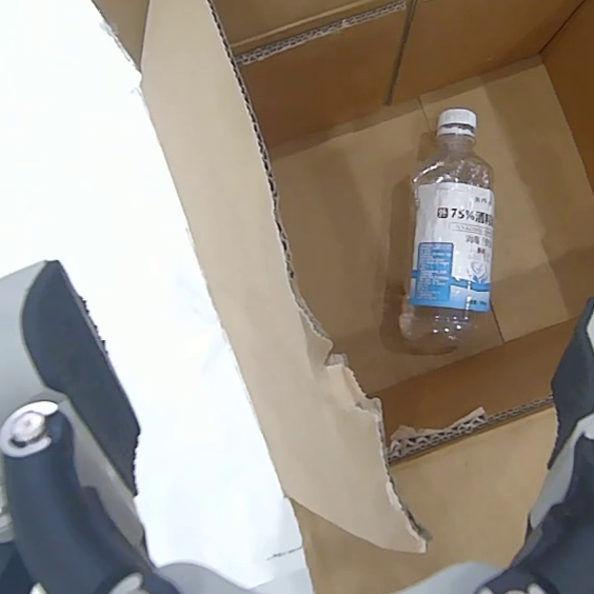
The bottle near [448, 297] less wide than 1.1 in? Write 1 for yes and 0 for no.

0

